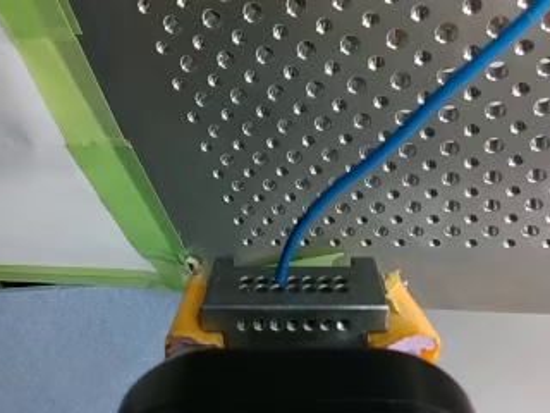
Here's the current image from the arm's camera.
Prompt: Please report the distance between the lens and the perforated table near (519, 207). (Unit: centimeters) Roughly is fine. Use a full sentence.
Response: From the viewpoint of this photo, the perforated table near (519, 207) is 28 cm away.

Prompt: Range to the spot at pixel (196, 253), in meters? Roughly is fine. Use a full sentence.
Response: The distance between the lens and the spot at pixel (196, 253) is 0.38 m.

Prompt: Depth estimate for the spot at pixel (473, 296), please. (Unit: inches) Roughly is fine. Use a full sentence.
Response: From where the picture was taken, the spot at pixel (473, 296) is about 13 in away.

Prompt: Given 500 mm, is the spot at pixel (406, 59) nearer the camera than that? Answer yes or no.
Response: Yes

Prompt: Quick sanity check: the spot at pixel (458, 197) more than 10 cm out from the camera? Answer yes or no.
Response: Yes

